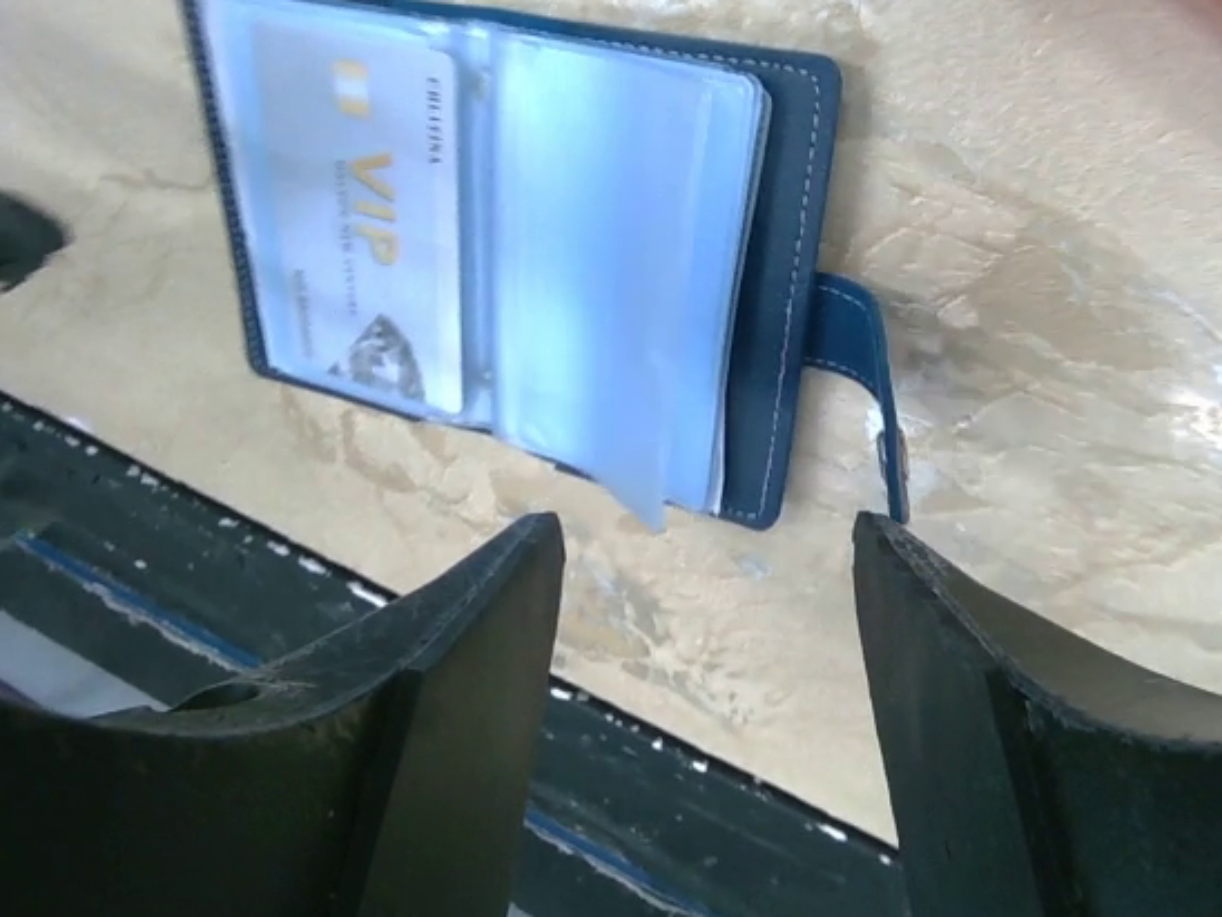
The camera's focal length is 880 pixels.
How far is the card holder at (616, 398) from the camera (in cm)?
20.2
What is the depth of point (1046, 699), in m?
0.071
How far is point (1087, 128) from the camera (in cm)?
15.5
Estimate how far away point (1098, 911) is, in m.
0.061
